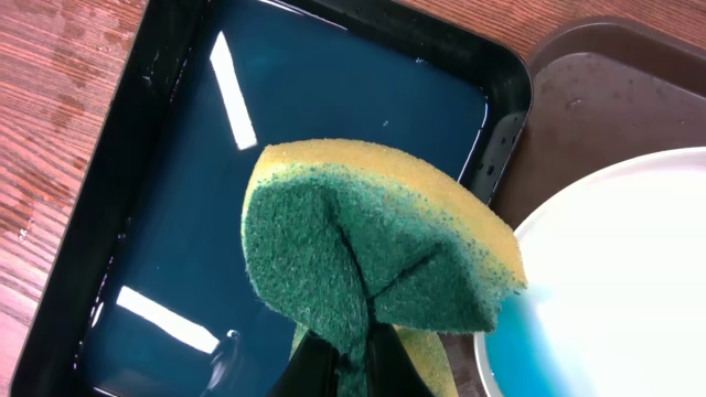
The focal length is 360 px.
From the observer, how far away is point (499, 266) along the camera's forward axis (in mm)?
73

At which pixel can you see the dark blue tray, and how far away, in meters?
(320,88), 0.207 meters

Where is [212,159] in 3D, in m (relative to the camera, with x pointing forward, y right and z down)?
(0.210, -0.083, -0.024)

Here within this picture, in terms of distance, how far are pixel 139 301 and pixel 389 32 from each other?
8.42 inches

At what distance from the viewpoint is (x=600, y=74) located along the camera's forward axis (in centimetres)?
20.5

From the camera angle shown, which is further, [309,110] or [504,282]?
[309,110]

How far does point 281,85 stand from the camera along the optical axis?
0.679 ft

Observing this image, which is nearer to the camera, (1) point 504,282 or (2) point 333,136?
(1) point 504,282

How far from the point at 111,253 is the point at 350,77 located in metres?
0.173

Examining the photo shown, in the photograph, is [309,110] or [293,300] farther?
[309,110]

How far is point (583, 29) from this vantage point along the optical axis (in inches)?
7.76

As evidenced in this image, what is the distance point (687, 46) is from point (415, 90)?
0.147m

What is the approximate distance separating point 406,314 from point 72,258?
0.616ft

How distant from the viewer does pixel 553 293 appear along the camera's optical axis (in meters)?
0.209

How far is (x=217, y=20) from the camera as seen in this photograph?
20.5 cm

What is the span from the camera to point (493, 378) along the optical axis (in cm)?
20.2

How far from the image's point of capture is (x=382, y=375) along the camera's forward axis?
6.4 centimetres

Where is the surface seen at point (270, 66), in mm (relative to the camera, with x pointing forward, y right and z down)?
(206, -48, -77)
